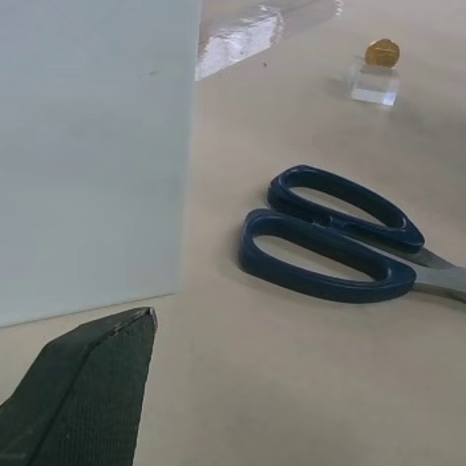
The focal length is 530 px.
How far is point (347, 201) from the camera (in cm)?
25.7
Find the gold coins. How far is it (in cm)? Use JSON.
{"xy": [383, 52], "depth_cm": 34.3}
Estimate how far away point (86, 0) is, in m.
0.120
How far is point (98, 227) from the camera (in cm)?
16.4
